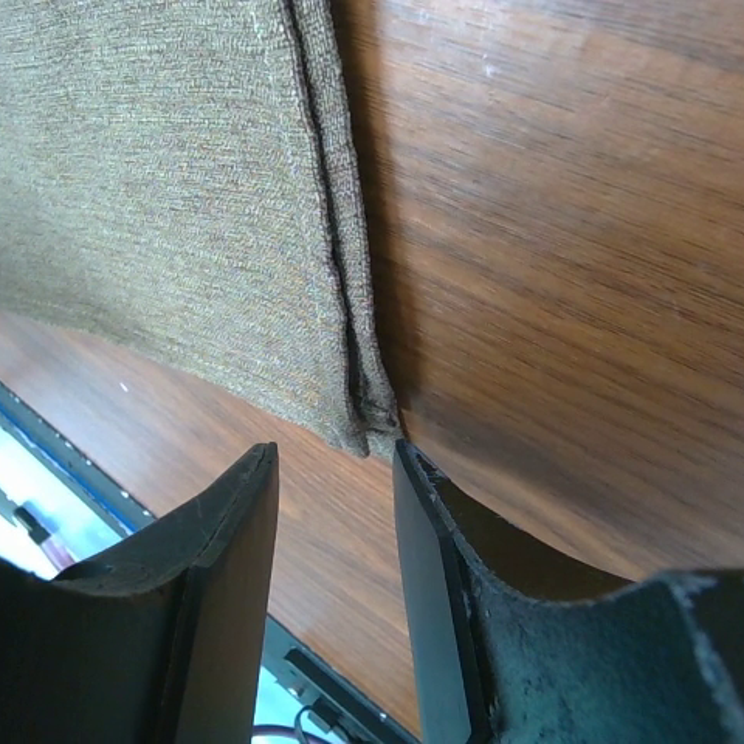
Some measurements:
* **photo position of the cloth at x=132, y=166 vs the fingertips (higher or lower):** higher
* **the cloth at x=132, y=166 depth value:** 162mm
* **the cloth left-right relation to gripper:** left
